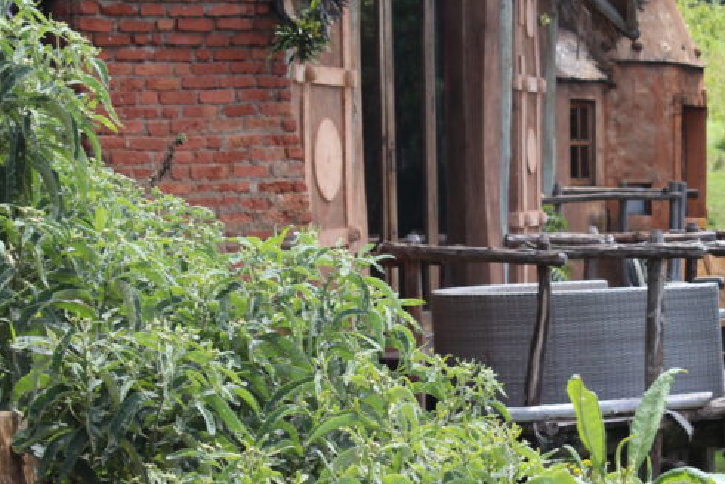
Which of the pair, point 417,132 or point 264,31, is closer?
point 264,31

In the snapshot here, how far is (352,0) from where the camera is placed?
29.3 ft

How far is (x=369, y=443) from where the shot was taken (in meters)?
3.34

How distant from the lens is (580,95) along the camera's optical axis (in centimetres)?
1625

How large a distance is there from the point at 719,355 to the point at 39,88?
14.9 feet

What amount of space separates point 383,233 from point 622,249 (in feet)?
8.29

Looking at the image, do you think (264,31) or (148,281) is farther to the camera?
(264,31)

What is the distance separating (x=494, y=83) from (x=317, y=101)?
226cm

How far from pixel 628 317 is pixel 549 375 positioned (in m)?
0.54

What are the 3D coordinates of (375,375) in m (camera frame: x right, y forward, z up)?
(0.03, 4.12, -0.35)

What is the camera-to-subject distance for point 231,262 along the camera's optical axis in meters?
5.16

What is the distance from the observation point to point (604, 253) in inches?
302

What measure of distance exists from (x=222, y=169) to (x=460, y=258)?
125 centimetres

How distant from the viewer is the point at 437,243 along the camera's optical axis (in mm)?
10570

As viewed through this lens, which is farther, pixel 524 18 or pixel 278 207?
pixel 524 18

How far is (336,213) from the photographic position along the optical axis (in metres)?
8.44

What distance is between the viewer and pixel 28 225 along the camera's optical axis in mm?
4571

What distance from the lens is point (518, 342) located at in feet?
24.1

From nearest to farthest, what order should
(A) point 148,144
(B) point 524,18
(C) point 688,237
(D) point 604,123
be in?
(A) point 148,144
(C) point 688,237
(B) point 524,18
(D) point 604,123

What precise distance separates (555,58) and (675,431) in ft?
21.1

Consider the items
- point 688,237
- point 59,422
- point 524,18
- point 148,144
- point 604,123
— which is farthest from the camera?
point 604,123

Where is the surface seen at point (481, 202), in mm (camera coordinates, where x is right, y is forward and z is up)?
(774, 10182, 259)

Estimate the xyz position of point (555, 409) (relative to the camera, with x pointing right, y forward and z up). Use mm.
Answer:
(883, 7176, -764)
